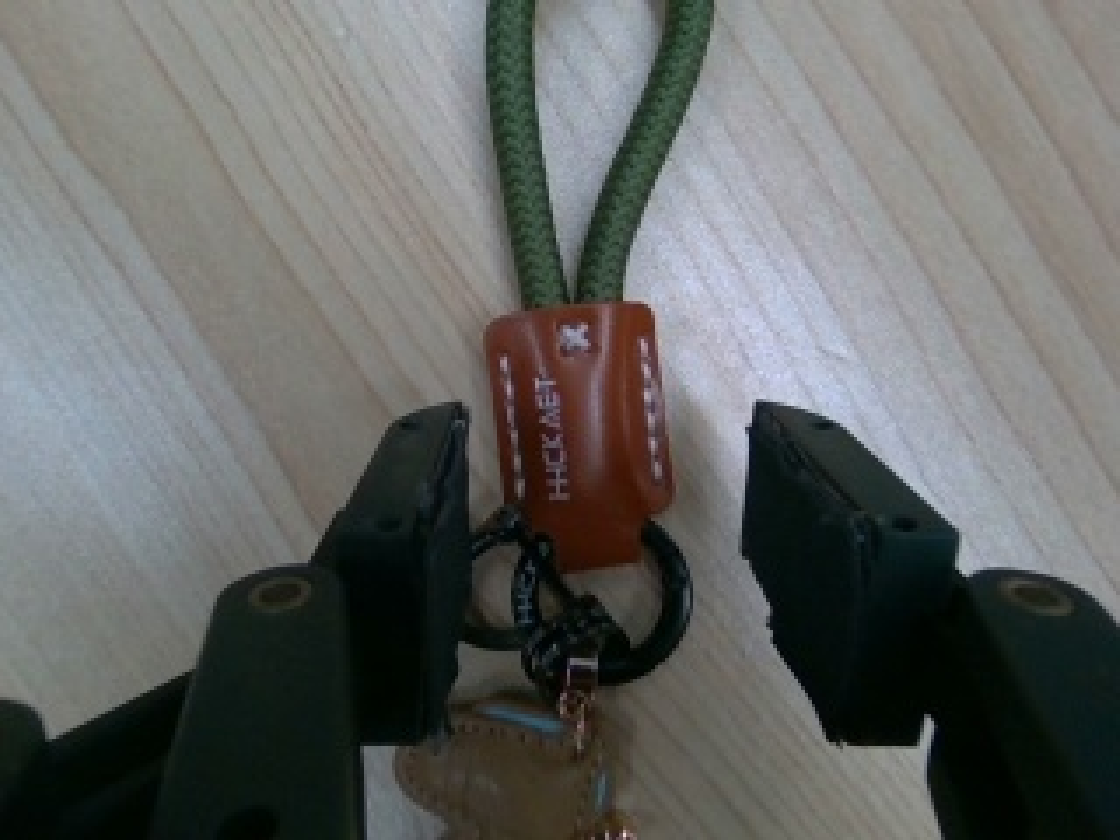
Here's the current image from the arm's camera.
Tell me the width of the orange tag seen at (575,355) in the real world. 1.0in.
